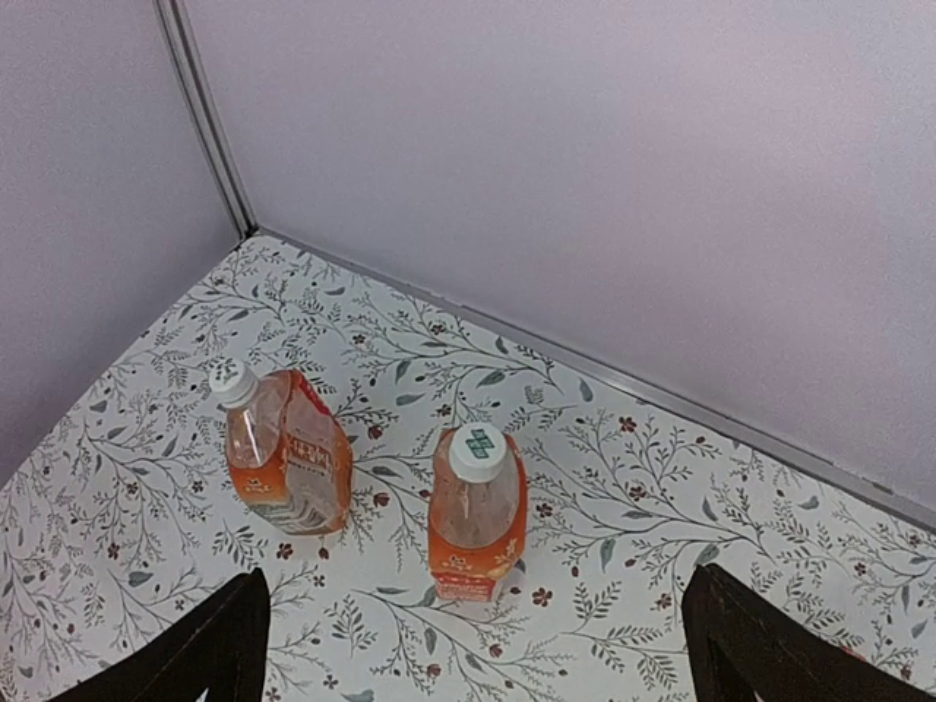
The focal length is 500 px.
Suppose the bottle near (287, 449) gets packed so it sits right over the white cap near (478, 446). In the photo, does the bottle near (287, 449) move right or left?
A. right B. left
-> A.
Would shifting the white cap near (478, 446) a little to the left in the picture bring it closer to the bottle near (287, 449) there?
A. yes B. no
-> A.
